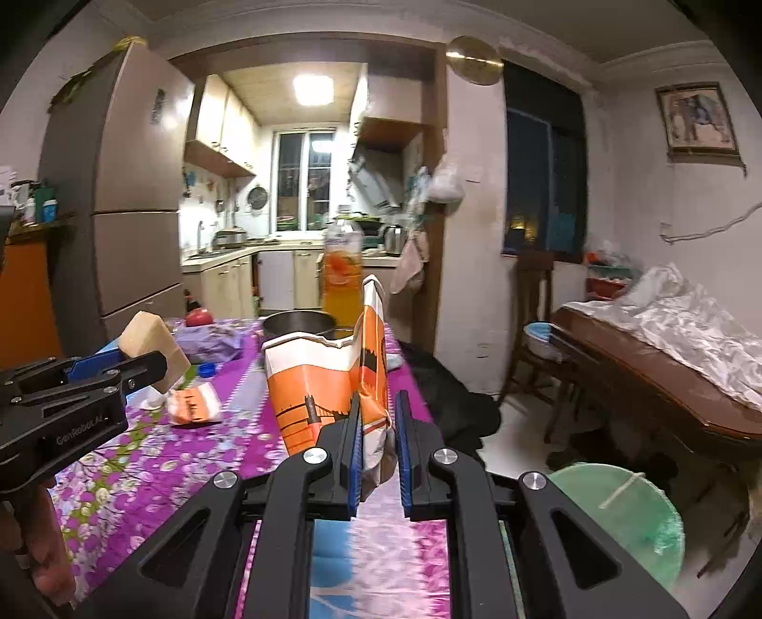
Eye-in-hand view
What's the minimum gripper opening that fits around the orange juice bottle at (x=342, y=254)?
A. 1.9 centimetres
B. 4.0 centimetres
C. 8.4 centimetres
C
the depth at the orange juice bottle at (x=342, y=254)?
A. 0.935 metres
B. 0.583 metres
B
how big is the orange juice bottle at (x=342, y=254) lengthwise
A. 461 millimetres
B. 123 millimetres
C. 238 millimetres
C
